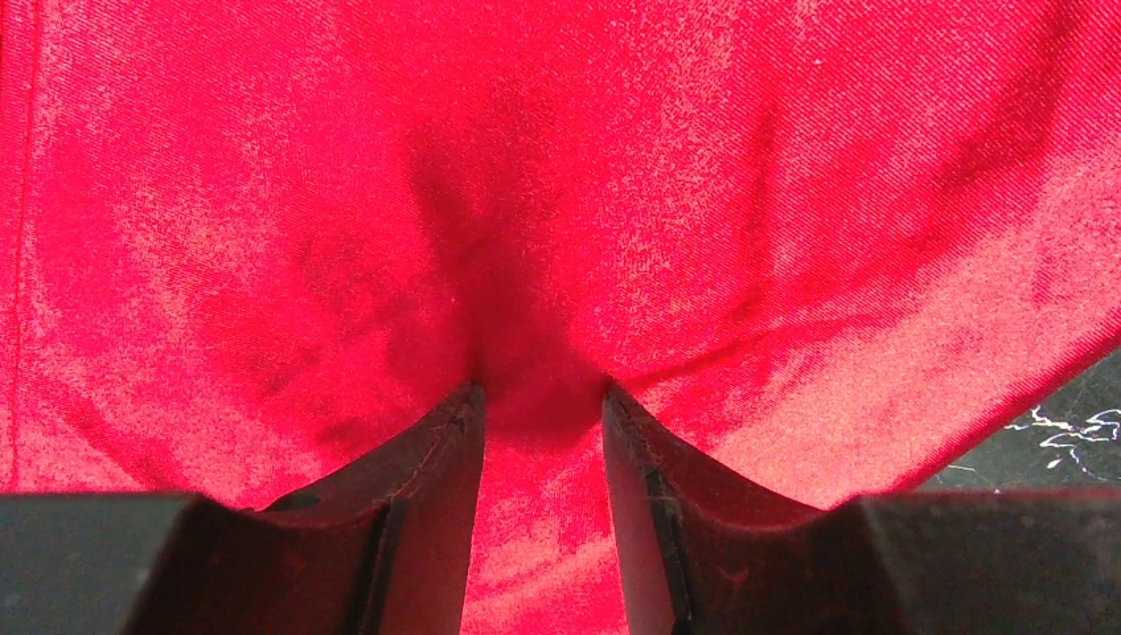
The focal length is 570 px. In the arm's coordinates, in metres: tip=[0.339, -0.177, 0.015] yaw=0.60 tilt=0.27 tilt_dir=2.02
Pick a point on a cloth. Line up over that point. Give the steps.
Cloth: pixel (752, 205)
Spot straight below the gripper: (541, 390)
Error right in the image ≈ 0.045 m
Error up in the image ≈ 0.052 m
Image right, in the arm's axes = (cos(yaw), sin(yaw)) = (cos(0.60), sin(0.60)) = (0.825, 0.565)
Image up, in the arm's axes = (-sin(yaw), cos(yaw)) = (-0.565, 0.825)
Move = error right * image right + error up * image up = 0.045 * (0.825, 0.565) + 0.052 * (-0.565, 0.825) = (0.008, 0.068) m
Goal = tip + move = (0.339, -0.177) + (0.008, 0.068) = (0.347, -0.109) m
Distance to move = sqrt(0.008^2 + 0.068^2) = 0.068 m
Already lined up (within 0.02 m)? 0.068 >= 0.02, so no
